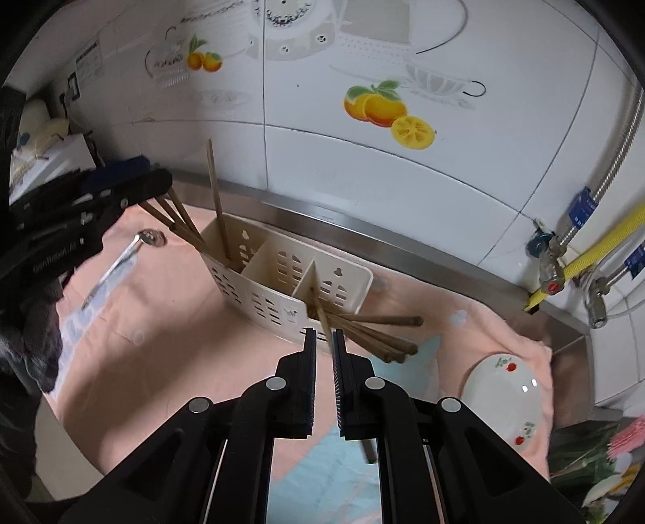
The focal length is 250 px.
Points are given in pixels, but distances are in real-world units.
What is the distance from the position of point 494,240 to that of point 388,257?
0.150 meters

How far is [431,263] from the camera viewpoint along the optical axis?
311 millimetres

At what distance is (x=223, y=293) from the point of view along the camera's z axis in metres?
0.338

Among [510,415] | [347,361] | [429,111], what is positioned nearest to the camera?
[347,361]

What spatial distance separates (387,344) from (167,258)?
0.418 metres

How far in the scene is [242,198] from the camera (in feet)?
1.148

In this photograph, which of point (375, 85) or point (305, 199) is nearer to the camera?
point (375, 85)

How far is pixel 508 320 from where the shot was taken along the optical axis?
0.317 metres

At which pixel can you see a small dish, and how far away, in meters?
(504, 393), 0.297 meters

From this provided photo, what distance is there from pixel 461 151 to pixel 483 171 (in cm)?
3.3

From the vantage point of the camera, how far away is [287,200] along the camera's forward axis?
346 millimetres

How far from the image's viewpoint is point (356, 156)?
26.2cm

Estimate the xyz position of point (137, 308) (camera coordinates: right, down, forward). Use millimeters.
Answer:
(-316, 59, 337)

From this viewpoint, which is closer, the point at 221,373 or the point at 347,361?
the point at 347,361

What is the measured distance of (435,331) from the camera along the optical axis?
367 mm

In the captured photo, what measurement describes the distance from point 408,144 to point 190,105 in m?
0.308

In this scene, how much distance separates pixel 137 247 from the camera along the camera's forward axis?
39.4 centimetres

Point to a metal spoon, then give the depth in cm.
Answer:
(121,258), 37.4 cm

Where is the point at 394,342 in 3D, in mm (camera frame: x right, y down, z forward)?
(46, 43, 148)
